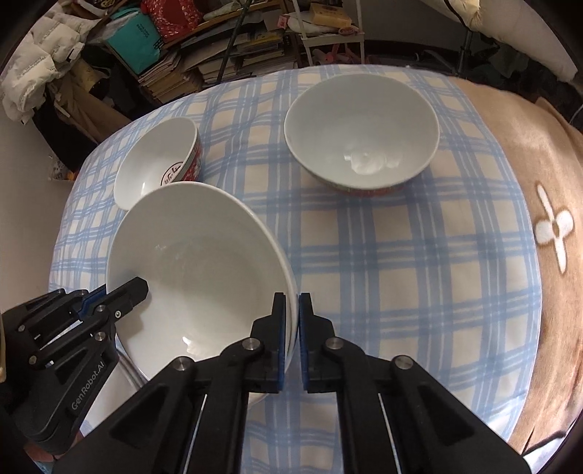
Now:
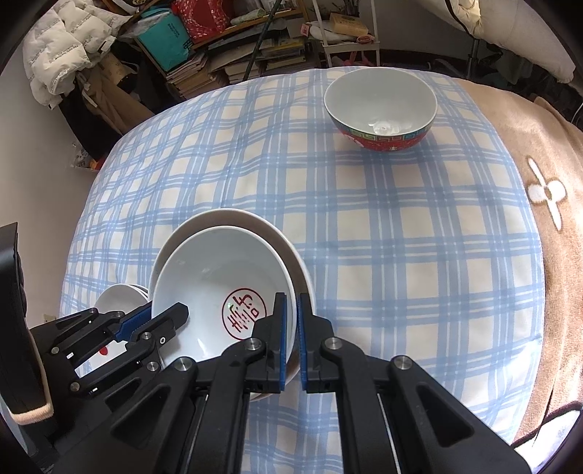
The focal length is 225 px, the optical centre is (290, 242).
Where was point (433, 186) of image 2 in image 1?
[423, 235]
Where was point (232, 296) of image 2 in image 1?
hidden
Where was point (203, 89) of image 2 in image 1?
[177, 91]
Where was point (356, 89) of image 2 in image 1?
[329, 105]
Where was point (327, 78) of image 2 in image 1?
[298, 84]
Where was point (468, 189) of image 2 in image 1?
[467, 240]
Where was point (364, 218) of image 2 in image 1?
[334, 285]
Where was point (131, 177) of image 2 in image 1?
[94, 208]
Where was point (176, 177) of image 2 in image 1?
hidden
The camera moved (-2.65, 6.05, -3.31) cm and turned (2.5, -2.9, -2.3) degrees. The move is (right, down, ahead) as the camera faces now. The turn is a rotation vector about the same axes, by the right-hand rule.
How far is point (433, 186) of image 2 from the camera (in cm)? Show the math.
Same point in image 1: (423, 235)
Lens distortion: too large to triangulate
Estimated depth ~ 17.6 cm
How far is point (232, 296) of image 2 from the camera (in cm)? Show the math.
Same point in image 1: hidden, so can't triangulate
Estimated depth ~ 16.5 cm
